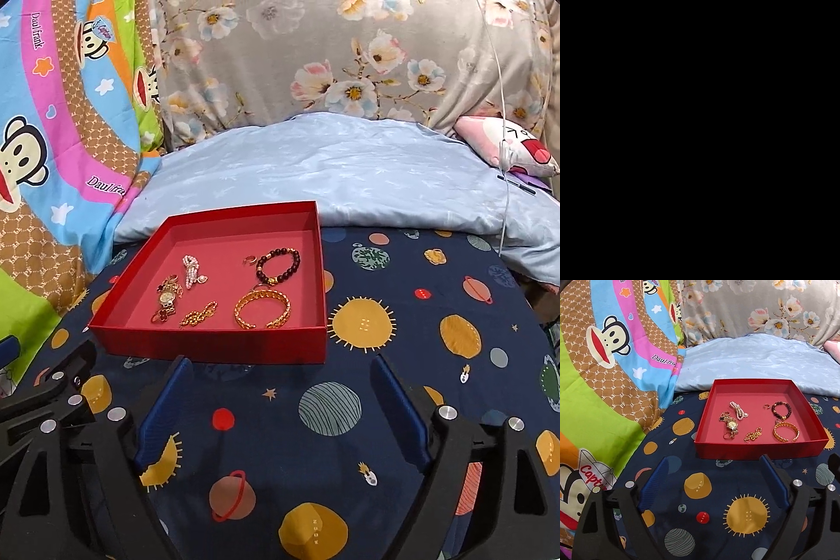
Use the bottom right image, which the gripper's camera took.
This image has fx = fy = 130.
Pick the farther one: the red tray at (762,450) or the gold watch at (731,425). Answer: The gold watch
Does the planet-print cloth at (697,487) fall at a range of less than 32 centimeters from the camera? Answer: Yes
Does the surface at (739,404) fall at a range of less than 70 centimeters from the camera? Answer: Yes
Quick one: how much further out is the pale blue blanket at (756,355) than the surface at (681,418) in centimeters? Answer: 21.9 centimeters
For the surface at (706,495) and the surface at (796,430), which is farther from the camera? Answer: The surface at (796,430)
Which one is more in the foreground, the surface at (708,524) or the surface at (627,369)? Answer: The surface at (708,524)
